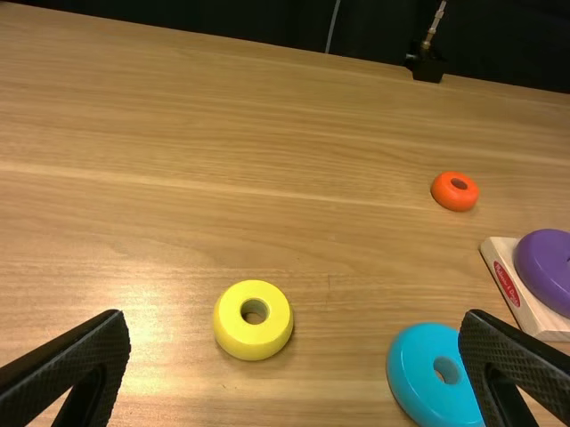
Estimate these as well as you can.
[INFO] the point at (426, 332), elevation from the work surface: 1.9 centimeters.
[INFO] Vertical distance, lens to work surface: 20.7 centimeters.
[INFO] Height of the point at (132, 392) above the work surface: 0.0 centimeters.
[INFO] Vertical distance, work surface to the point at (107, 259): 0.0 centimeters.
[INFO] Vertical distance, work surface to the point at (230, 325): 2.1 centimeters.
